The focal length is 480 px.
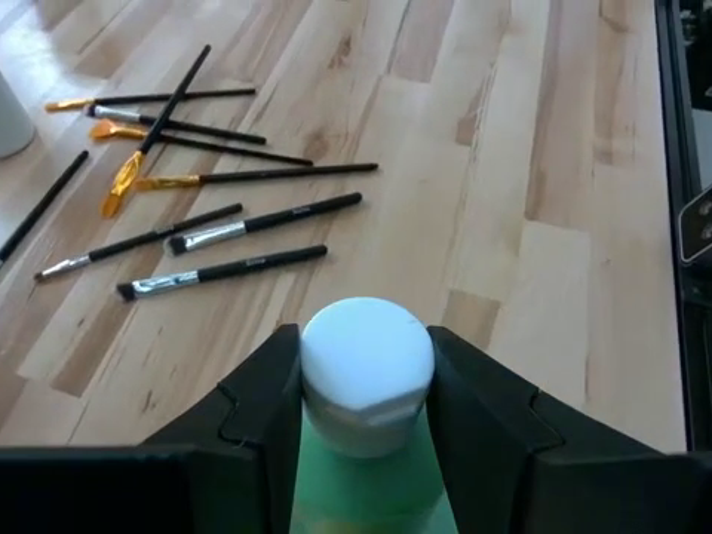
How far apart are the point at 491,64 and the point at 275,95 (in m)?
0.190

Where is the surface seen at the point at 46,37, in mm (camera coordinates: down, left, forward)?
(-215, 289, 423)

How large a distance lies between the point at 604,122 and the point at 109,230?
38.2 centimetres

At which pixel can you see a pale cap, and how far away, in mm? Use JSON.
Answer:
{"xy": [365, 408], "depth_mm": 88}

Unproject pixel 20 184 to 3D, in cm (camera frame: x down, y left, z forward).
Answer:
(-6.0, 24.6, 33.0)

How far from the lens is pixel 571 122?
1.289ft

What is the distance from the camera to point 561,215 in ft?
1.119

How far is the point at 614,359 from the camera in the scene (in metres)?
0.287

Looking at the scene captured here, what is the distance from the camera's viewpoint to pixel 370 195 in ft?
1.122

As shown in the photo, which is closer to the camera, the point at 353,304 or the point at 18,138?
the point at 353,304

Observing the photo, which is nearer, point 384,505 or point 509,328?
point 384,505

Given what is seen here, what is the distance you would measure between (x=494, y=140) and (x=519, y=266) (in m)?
0.114

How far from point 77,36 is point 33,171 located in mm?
171

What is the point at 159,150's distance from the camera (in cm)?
35.4

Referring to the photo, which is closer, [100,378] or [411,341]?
[411,341]

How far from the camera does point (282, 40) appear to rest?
0.434m

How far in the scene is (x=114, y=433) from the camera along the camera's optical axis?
0.802ft

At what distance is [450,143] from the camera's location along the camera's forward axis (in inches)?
14.70
